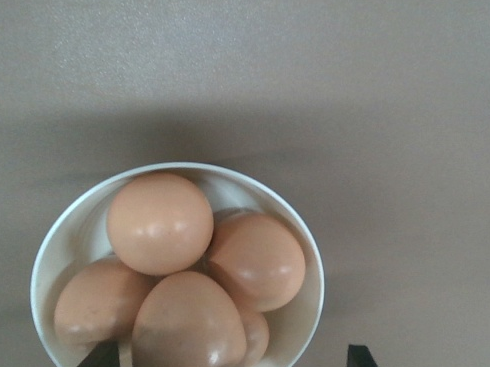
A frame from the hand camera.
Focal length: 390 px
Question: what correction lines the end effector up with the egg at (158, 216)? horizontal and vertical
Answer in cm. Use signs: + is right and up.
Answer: [-2.7, 6.1]

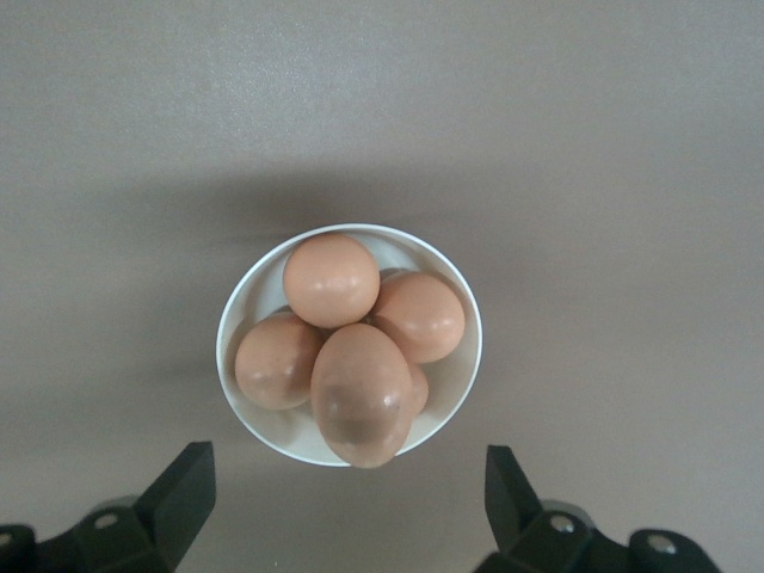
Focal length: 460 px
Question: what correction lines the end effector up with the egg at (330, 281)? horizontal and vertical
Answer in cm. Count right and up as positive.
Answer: [-1.1, 5.9]

